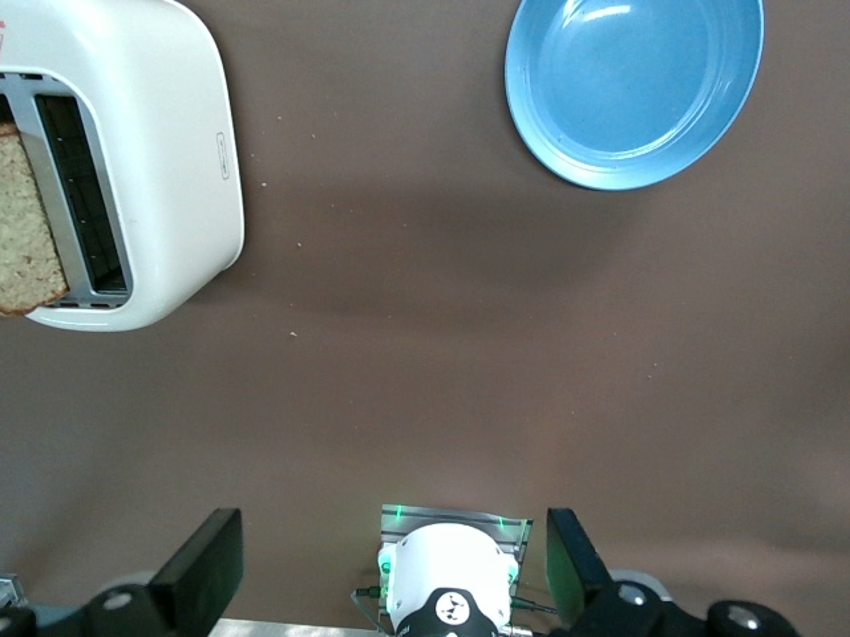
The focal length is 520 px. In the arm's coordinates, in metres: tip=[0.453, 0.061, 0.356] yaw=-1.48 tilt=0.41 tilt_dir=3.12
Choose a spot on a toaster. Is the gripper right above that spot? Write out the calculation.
Toaster: pixel (113, 86)
Going straight down, the gripper lands at: (435, 206)
Offset right in the picture ≈ -0.184 m
Offset up in the picture ≈ 0.117 m
Picture right, in the arm's axes = (cos(yaw), sin(yaw)) = (cos(-1.48), sin(-1.48)) = (0.091, -0.996)
Picture up, in the arm's axes = (-sin(yaw), cos(yaw)) = (0.996, 0.091)
Move = offset right · picture right + offset up · picture up = -0.184 · (0.091, -0.996) + 0.117 · (0.996, 0.091) = (0.100, 0.194) m
Target = tip + move = (0.453, 0.061) + (0.100, 0.194) = (0.553, 0.255) m
Length of the move = √(0.100² + 0.194²) = 0.218 m
Lined up (within 0.02 m)? 0.218 ≥ 0.02, so no
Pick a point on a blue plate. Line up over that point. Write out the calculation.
Blue plate: pixel (627, 86)
Going straight down, the gripper lands at: (435, 206)
Offset right in the picture ≈ 0.162 m
Offset up in the picture ≈ 0.103 m
Picture right, in the arm's axes = (cos(yaw), sin(yaw)) = (cos(-1.48), sin(-1.48)) = (0.091, -0.996)
Picture up, in the arm's axes = (-sin(yaw), cos(yaw)) = (0.996, 0.091)
Move = offset right · picture right + offset up · picture up = 0.162 · (0.091, -0.996) + 0.103 · (0.996, 0.091) = (0.117, -0.152) m
Target = tip + move = (0.453, 0.061) + (0.117, -0.152) = (0.570, -0.091) m
Length of the move = √(0.117² + (-0.152)²) = 0.192 m
Lined up before the move (within 0.02 m)? 0.192 ≥ 0.02, so no
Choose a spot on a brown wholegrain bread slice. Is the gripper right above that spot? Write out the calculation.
Brown wholegrain bread slice: pixel (33, 282)
Going straight down, the gripper lands at: (435, 206)
Offset right in the picture ≈ -0.255 m
Offset up in the picture ≈ 0.004 m
Picture right, in the arm's axes = (cos(yaw), sin(yaw)) = (cos(-1.48), sin(-1.48)) = (0.091, -0.996)
Picture up, in the arm's axes = (-sin(yaw), cos(yaw)) = (0.996, 0.091)
Move = offset right · picture right + offset up · picture up = -0.255 · (0.091, -0.996) + 0.004 · (0.996, 0.091) = (-0.019, 0.254) m
Target = tip + move = (0.453, 0.061) + (-0.019, 0.254) = (0.434, 0.315) m
Length of the move = √((-0.019)² + 0.254²) = 0.255 m
Lined up (within 0.02 m)? 0.255 ≥ 0.02, so no
